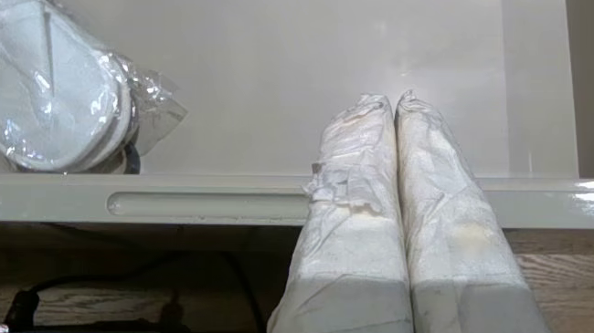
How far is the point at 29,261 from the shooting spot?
924 mm

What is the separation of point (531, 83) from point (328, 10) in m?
0.189

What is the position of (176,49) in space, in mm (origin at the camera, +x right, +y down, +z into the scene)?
(-105, -105, 534)

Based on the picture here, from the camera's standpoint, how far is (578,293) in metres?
0.833

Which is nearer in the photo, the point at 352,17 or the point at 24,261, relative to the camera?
the point at 352,17

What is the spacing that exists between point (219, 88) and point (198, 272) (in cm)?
43.8

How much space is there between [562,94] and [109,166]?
1.260 feet

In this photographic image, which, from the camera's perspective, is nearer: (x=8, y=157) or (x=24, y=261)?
(x=8, y=157)

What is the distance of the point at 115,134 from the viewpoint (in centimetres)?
48.1

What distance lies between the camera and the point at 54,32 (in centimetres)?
49.0

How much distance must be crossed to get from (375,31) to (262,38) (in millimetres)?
100

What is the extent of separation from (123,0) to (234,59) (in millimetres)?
121

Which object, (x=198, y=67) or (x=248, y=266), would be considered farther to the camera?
(x=248, y=266)

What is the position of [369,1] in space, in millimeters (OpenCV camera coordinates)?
(67, -149, 522)

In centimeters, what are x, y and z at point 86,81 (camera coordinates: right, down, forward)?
(-16.6, -6.8, 48.2)

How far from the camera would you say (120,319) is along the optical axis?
890mm

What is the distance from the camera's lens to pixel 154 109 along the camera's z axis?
1.688ft

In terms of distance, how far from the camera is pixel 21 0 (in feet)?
1.631

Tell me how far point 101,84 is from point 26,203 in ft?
0.652

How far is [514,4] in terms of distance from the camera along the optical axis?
50.5cm

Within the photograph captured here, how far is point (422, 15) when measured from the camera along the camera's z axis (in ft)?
1.685
